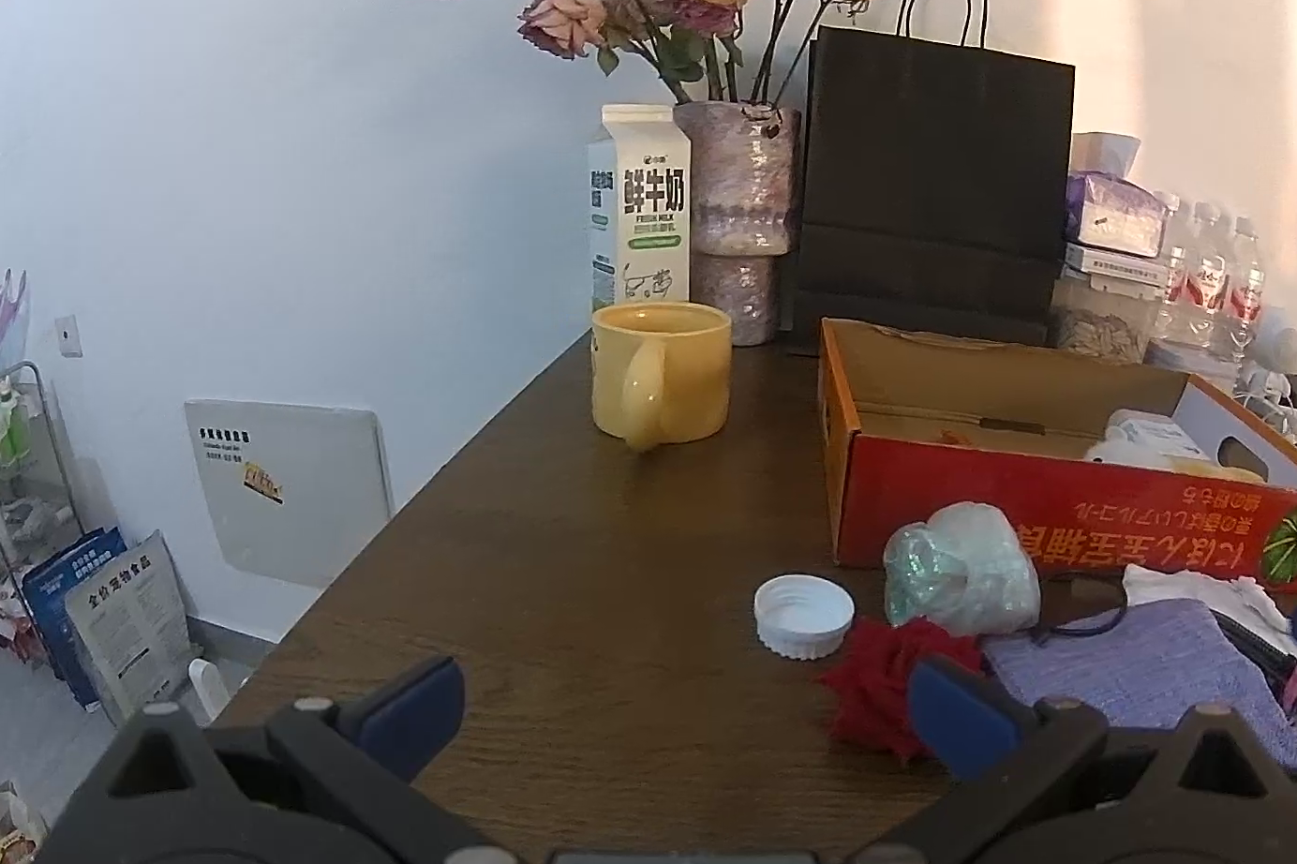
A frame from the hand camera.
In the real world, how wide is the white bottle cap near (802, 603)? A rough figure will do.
41 millimeters

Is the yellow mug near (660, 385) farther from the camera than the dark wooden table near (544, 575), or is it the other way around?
the yellow mug

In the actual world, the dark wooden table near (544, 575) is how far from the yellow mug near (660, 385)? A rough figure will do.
141 millimeters

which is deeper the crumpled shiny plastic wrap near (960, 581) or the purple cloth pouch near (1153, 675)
the crumpled shiny plastic wrap

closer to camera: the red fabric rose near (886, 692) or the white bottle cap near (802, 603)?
the red fabric rose

